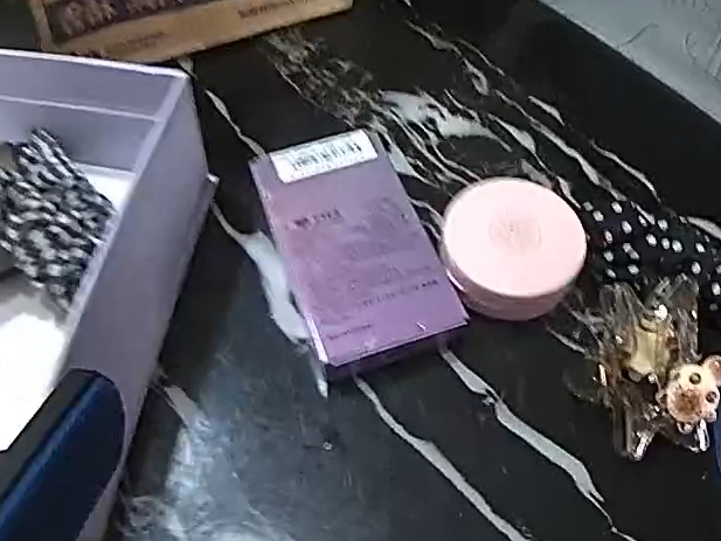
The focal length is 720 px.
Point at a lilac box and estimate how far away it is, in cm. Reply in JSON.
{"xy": [373, 293], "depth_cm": 23.3}
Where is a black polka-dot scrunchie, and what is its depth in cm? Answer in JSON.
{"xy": [633, 245], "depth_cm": 25.1}
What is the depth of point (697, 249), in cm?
24.4
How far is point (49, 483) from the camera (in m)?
0.081
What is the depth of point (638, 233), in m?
0.253
